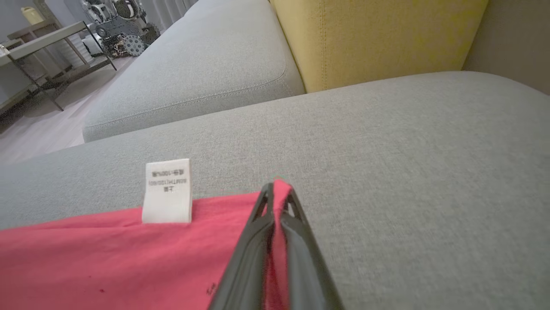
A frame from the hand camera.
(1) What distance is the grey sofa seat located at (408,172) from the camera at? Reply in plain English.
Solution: The depth at the grey sofa seat located at (408,172) is 17.7 cm.
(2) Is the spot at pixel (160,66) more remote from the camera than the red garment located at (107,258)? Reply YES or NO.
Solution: YES.
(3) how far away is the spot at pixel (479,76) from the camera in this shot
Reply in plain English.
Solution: The estimated depth of the spot at pixel (479,76) from the camera is 29.4 cm.
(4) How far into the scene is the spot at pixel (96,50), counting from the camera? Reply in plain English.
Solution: The spot at pixel (96,50) is at a depth of 259.0 cm.
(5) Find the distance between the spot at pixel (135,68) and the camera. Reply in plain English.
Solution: Looking through the camera, the spot at pixel (135,68) is about 61.9 cm away.
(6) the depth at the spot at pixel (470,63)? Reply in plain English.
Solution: Measured from the camera, the spot at pixel (470,63) is 39.4 cm away.
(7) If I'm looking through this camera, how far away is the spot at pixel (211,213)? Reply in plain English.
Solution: The camera's distance to the spot at pixel (211,213) comes out to 15.8 cm.
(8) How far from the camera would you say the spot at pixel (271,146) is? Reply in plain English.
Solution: The camera's distance to the spot at pixel (271,146) comes out to 23.1 cm.
